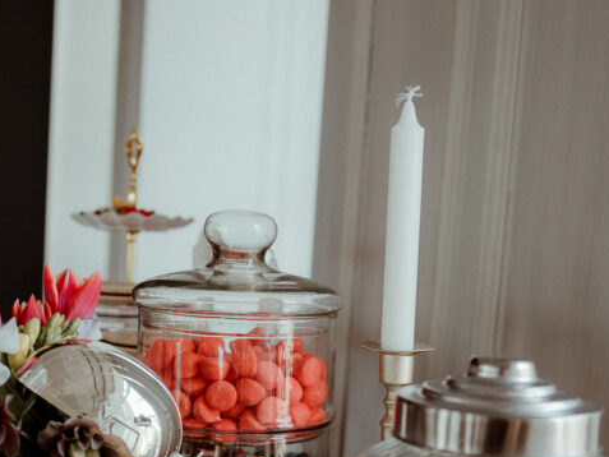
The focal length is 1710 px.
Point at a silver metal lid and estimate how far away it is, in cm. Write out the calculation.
Location: (501, 415)
Edge pixels: (398, 404), (598, 425)
Apparent span = √((598 − 398)² + (425 − 404)²) = 201 px
Actual span ≈ 12.3 cm
Distance from the camera = focal length × actual span / apparent span = 1710 × 12.3 / 201 = 104.6 cm
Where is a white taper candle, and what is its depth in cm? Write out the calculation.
Location: (404, 226)
Edge pixels: (396, 349), (409, 88)
Apparent span = √((409 − 396)² + (349 − 88)²) = 261 px
Actual span ≈ 21.9 cm
Distance from the camera = focal length × actual span / apparent span = 1710 × 21.9 / 261 = 143.5 cm
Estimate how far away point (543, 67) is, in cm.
149.3
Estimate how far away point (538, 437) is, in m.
1.04
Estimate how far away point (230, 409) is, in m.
1.44
